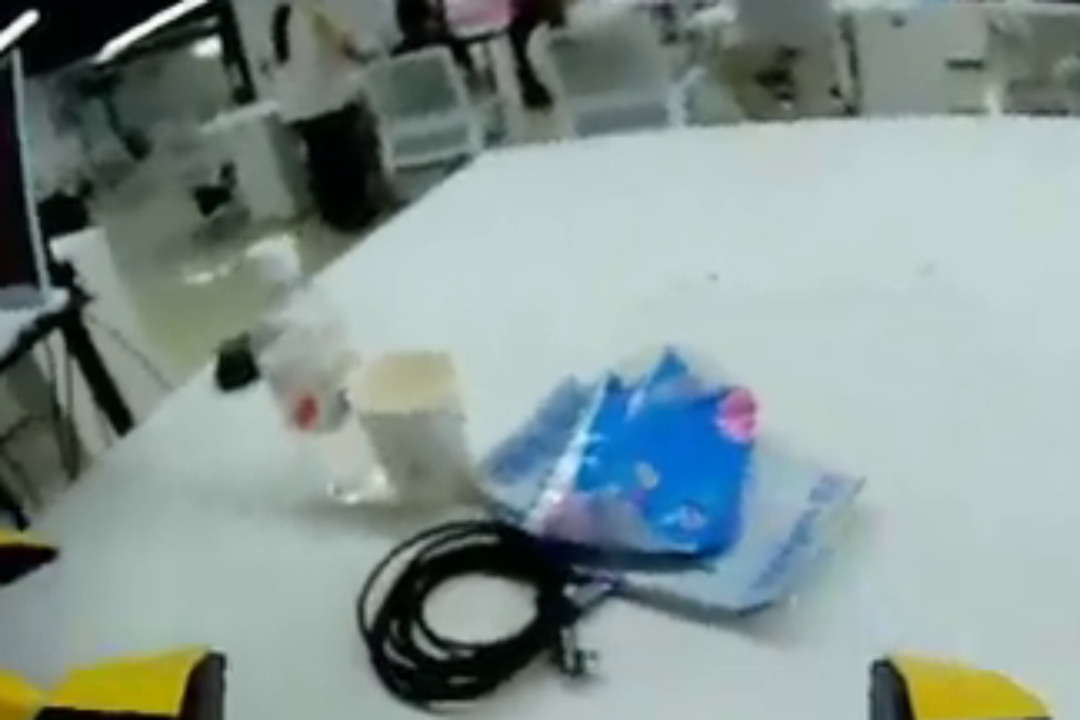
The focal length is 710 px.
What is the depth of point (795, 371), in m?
0.472
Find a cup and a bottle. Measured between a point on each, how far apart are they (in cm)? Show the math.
Cup: pixel (405, 395), depth ~ 41.2 cm
Bottle: pixel (301, 345), depth ~ 40.0 cm
Gap in the image plane ~ 6.7 cm
Depth gap = 41.2 - 40.0 = 1.2 cm
Distance = sqrt(gap in the image plane**2 + depth gap**2) = sqrt(6.7**2 + 1.2**2) = 6.8 cm
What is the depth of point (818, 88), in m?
2.667
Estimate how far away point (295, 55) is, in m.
3.128
